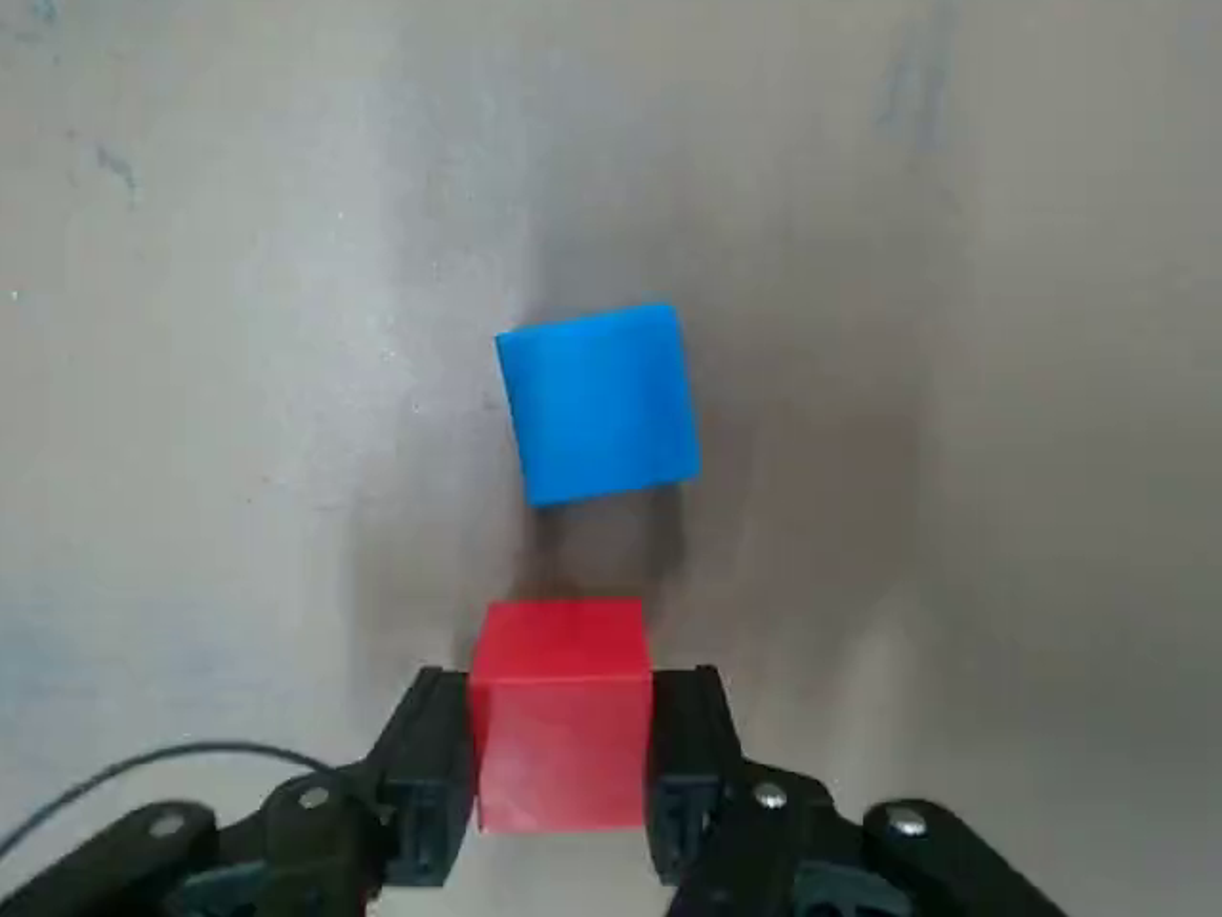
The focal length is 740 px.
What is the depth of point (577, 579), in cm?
18.5
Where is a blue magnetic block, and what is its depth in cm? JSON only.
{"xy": [600, 400], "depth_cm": 14.3}
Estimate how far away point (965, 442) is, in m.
0.186
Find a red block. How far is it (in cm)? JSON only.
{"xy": [562, 673], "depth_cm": 13.0}
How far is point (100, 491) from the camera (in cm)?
17.4
